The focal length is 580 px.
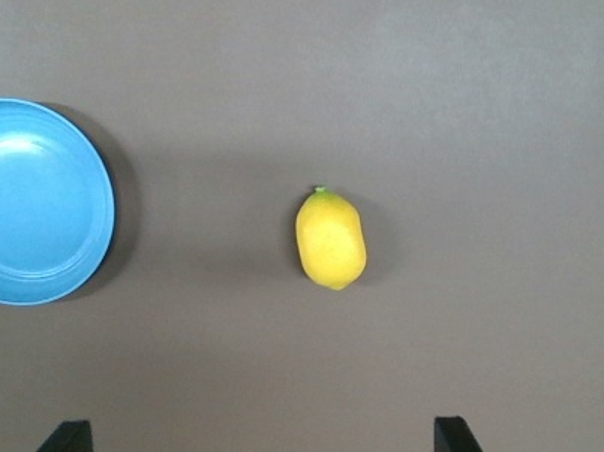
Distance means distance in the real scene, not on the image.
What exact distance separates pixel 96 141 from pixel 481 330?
16.10 inches

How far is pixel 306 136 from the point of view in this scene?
0.53 meters

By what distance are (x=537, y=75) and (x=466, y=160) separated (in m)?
0.10

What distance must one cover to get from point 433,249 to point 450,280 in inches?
1.36

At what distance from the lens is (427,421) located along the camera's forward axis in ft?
1.90

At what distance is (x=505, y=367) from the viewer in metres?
0.56

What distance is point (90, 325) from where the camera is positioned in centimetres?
58.3

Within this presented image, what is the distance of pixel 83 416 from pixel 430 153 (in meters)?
0.44

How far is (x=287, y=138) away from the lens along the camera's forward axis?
536 mm

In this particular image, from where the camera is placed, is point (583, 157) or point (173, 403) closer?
point (583, 157)

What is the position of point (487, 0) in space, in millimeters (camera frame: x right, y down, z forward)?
(162, -197, 501)

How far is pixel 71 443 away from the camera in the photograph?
136 mm

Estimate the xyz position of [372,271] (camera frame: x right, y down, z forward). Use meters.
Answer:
(0.067, 0.043, 0.554)

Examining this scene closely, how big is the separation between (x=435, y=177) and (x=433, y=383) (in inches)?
8.01

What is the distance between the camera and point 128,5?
522 mm

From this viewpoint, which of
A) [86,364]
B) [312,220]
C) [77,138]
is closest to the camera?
[312,220]

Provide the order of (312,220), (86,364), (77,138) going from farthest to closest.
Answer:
(86,364) → (77,138) → (312,220)

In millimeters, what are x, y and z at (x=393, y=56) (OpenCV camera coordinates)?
(82, -152, 515)

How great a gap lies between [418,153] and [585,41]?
0.17m

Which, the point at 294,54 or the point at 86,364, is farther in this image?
the point at 86,364

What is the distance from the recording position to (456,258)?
1.791 feet

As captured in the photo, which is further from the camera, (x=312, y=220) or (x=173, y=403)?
(x=173, y=403)

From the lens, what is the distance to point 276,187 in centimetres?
54.5
